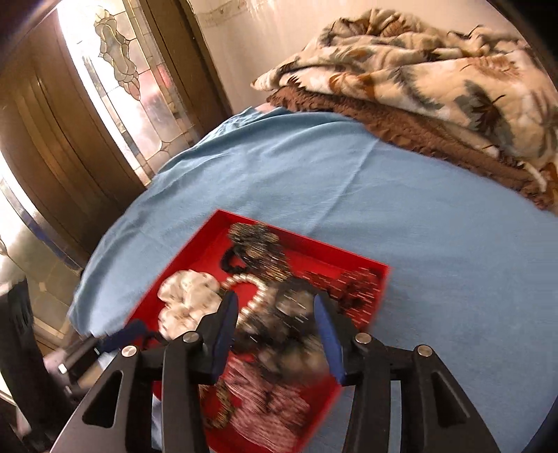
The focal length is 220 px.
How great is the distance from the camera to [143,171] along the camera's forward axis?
2.479 ft

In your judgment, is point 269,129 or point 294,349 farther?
point 269,129

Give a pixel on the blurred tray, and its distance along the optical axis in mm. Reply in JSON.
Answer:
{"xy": [216, 230], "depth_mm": 302}

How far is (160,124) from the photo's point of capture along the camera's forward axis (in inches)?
28.98

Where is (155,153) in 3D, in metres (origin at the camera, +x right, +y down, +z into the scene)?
(-0.526, -0.381, 0.770)

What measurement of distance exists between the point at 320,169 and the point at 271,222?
0.146 m

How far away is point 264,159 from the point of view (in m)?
0.430

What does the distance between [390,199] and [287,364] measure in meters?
0.268

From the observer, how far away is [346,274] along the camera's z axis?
19.7 centimetres

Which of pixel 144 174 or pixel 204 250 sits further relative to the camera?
pixel 144 174

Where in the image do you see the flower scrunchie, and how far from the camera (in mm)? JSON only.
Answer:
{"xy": [296, 314], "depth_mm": 154}

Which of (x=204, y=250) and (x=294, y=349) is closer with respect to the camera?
(x=294, y=349)

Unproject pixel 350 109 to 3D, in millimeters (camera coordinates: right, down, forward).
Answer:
(181, -315, 423)

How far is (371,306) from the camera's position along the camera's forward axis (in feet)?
0.554

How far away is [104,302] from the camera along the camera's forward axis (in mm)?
284

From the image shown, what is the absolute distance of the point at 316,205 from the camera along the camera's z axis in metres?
0.309

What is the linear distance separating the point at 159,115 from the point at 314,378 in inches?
39.94

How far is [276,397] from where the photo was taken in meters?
0.141

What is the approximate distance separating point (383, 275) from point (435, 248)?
0.351 feet
